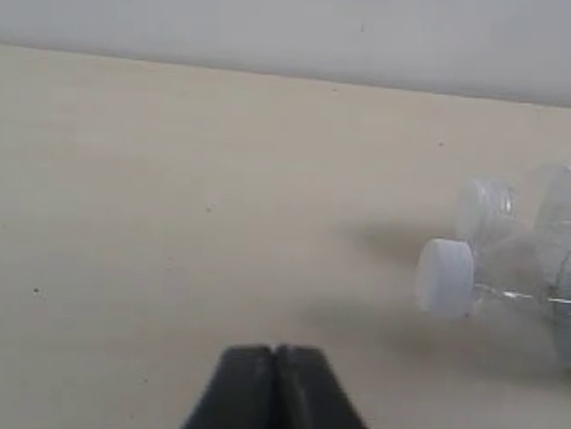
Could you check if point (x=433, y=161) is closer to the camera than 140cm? Yes.
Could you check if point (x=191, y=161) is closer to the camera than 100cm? Yes.
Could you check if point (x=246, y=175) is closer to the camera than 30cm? No.
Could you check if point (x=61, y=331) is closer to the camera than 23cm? No.
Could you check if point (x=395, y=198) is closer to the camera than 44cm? No.
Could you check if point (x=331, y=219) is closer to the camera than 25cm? No.
